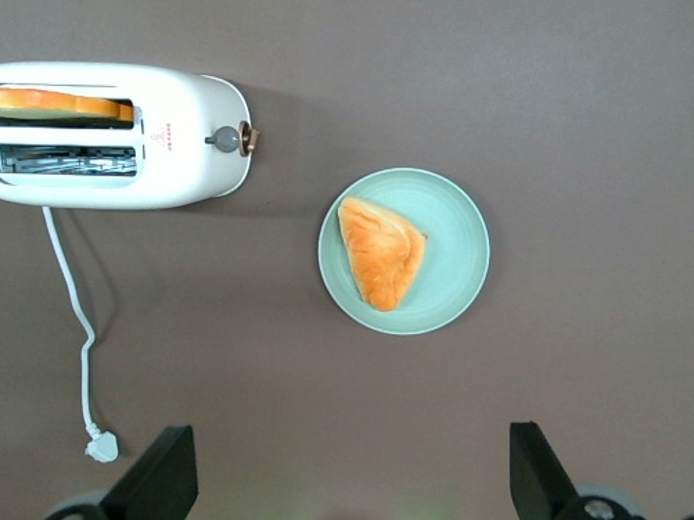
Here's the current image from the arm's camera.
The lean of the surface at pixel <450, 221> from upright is 86 deg.
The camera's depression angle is 76 deg.
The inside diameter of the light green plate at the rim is 18.1 centimeters.
